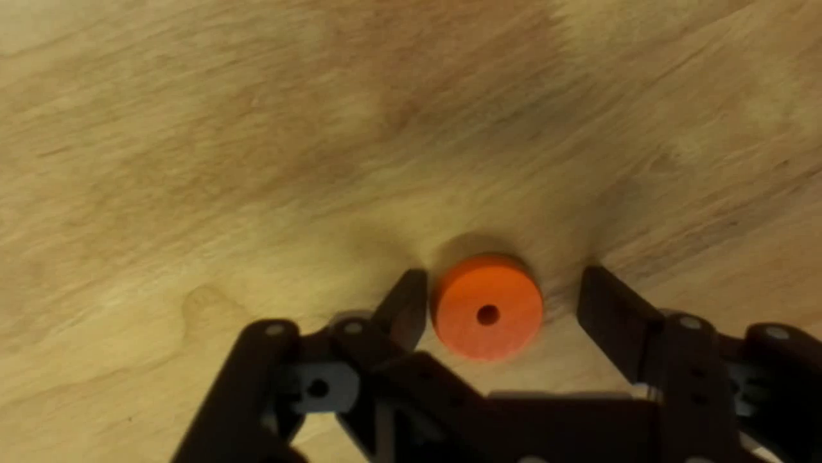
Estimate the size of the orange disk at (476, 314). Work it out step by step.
Actual span ≈ 3.5 cm
Opposite edges: (441, 338), (531, 278)
Apparent span = √((531 − 441)² + (338 − 278)²) = 108 px
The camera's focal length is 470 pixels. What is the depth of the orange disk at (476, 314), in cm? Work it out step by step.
Depth = focal length × actual span / apparent span = 470 × 3.5 / 108 = 15.2 cm
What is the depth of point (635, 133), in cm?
14.8
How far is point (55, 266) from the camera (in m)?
0.147
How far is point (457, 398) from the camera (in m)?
0.086
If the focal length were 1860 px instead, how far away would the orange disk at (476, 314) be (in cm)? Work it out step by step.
Depth = focal length × actual span / apparent span = 1860 × 3.5 / 108 = 60.3 cm
